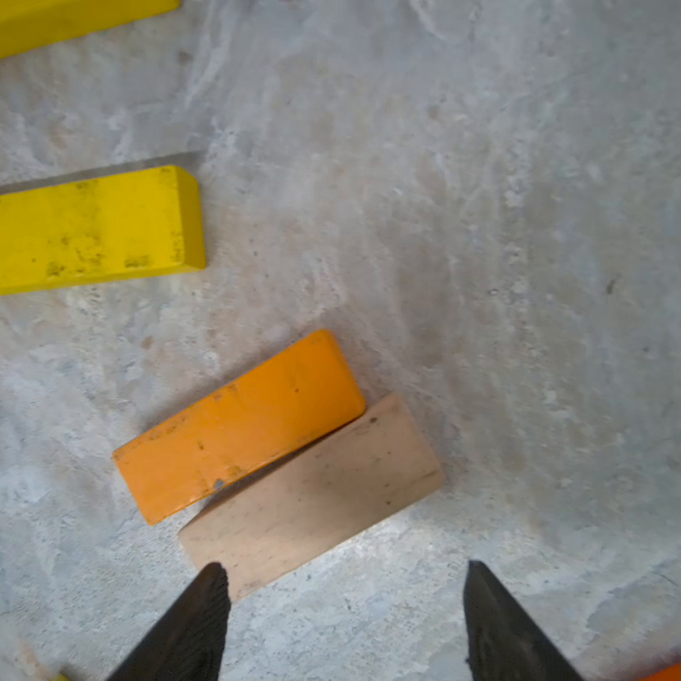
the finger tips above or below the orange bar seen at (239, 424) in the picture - below
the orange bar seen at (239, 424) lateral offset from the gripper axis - left: 0.034 metres
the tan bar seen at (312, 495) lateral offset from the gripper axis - left: 0.010 metres
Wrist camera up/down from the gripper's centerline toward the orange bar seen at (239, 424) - up
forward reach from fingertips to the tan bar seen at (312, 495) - 0.031 metres
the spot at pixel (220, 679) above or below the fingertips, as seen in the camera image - below
